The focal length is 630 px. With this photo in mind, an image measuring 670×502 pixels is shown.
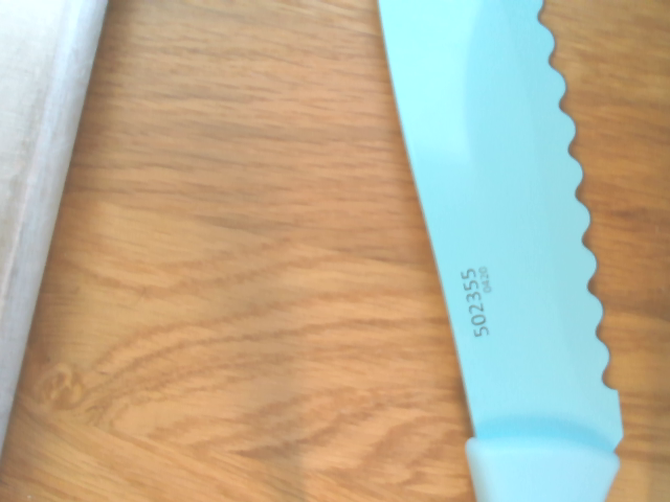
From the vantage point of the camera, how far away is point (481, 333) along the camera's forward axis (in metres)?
0.149

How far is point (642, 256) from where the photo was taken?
0.156 meters

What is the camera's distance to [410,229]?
15.5 cm

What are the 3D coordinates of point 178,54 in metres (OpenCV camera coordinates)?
(-0.038, -0.045, 0.153)

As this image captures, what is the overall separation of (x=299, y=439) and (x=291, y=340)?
0.024m

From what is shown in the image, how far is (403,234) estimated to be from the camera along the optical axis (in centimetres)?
15.5

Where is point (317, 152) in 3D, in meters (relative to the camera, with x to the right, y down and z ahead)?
(-0.005, -0.023, 0.154)

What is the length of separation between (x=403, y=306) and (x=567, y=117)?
61mm

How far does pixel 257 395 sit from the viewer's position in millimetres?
154

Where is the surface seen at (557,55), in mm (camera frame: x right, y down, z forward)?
(53, -46, 155)

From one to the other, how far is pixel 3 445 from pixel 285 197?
0.293 ft

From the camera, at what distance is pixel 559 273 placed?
0.496 ft

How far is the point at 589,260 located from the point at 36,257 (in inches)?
5.04

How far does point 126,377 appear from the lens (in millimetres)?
153

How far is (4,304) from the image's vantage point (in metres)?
0.139

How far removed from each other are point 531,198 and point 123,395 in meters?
0.108

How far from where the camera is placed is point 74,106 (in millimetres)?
144
